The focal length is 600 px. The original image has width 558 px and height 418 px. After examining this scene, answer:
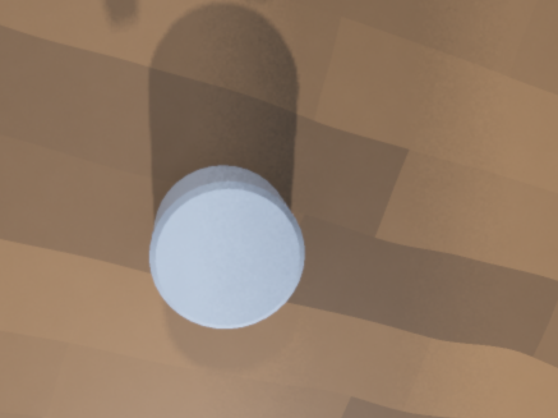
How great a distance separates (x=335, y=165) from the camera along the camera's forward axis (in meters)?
0.146

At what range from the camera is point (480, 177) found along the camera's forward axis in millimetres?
153

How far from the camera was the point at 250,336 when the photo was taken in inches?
6.07

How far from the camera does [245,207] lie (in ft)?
0.405

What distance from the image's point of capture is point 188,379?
0.507 feet

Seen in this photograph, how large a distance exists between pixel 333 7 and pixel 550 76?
57mm

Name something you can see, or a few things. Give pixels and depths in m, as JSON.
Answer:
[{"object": "cylinder", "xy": [225, 248], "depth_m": 0.125}]

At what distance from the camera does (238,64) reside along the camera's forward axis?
0.451 ft

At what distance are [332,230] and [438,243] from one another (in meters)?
0.029

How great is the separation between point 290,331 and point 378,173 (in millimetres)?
47

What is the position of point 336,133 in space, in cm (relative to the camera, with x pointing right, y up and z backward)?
(1.4, 1.8, -14.4)

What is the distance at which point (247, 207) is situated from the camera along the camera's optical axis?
0.124m

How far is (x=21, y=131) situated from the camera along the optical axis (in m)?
0.134

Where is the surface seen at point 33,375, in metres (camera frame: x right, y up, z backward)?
(-0.062, -0.042, -0.148)
